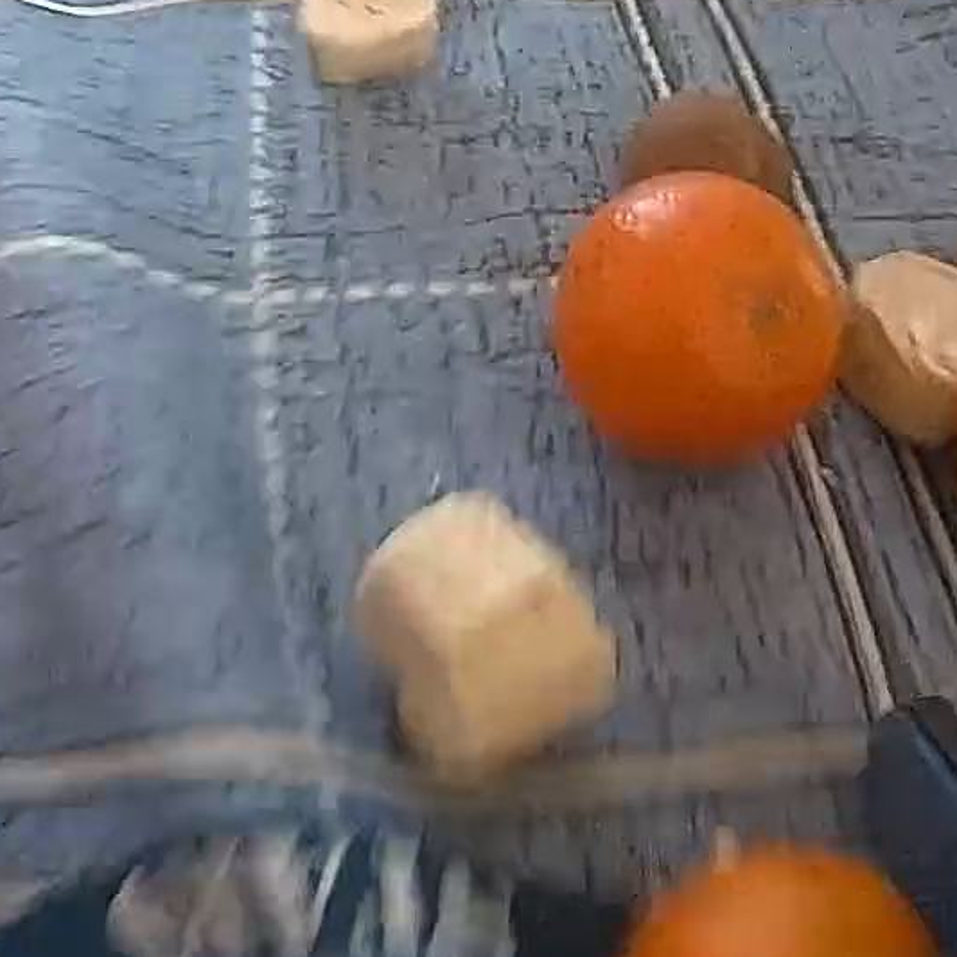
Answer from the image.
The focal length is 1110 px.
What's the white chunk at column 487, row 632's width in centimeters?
Just about 2.0 centimeters.
